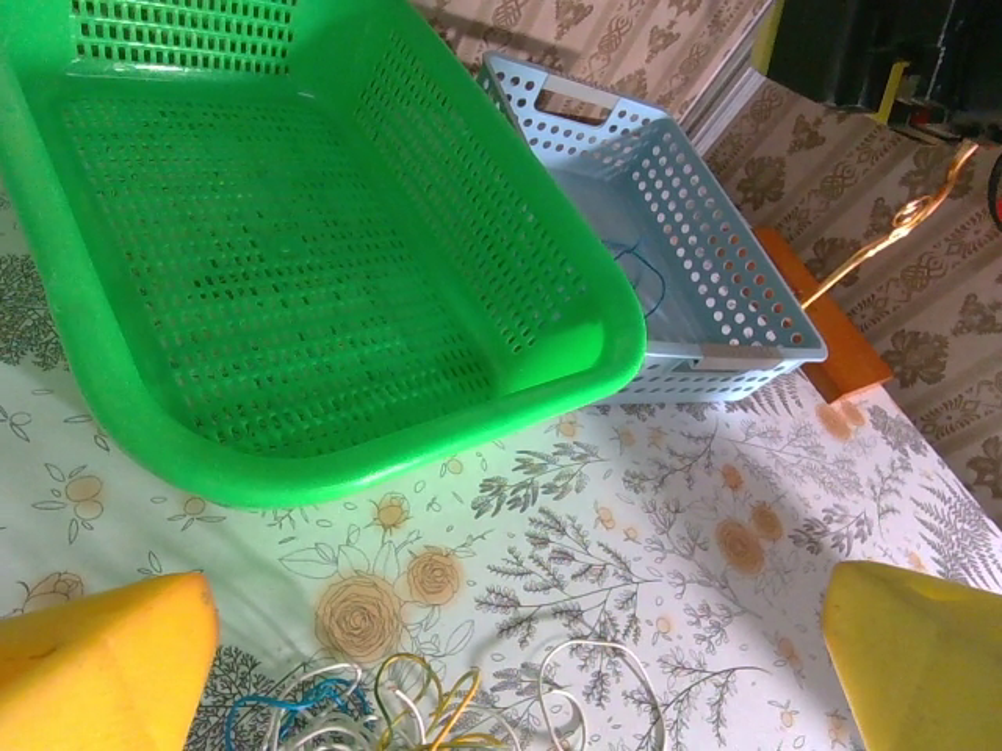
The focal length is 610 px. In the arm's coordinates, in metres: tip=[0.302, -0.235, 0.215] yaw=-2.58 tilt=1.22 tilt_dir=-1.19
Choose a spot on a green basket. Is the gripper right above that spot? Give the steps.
Green basket: at (321, 280)
Spot straight below the gripper: below the image
Error right in the image ~ -0.041 m
Error up in the image ~ 0.253 m
Image right, in the arm's axes = (cos(yaw), sin(yaw)) = (cos(-2.58), sin(-2.58)) = (-0.846, -0.533)
Image up, in the arm's axes = (-sin(yaw), cos(yaw)) = (0.533, -0.846)
Move = error right * image right + error up * image up = -0.041 * (-0.846, -0.533) + 0.253 * (0.533, -0.846) = (0.170, -0.192) m
New position = tip + move = (0.302, -0.235) + (0.170, -0.192) = (0.472, -0.427) m
Length of the move = sqrt(0.170**2 + (-0.192)**2) = 0.256 m
Lined up (within 0.02 m)? 0.256 >= 0.02, so no
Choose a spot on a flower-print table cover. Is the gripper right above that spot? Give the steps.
Flower-print table cover: at (680, 532)
Spot straight below the gripper: below the image
Error right in the image ~ 0.214 m
Error up in the image ~ 0.148 m
Image right, in the arm's axes = (cos(yaw), sin(yaw)) = (cos(-2.58), sin(-2.58)) = (-0.846, -0.533)
Image up, in the arm's axes = (-sin(yaw), cos(yaw)) = (0.533, -0.846)
Move = error right * image right + error up * image up = 0.214 * (-0.846, -0.533) + 0.148 * (0.533, -0.846) = (-0.102, -0.239) m
New position = tip + move = (0.302, -0.235) + (-0.102, -0.239) = (0.200, -0.474) m
Length of the move = sqrt((-0.102)**2 + (-0.239)**2) = 0.260 m
Lined up (within 0.02 m)? 0.260 >= 0.02, so no
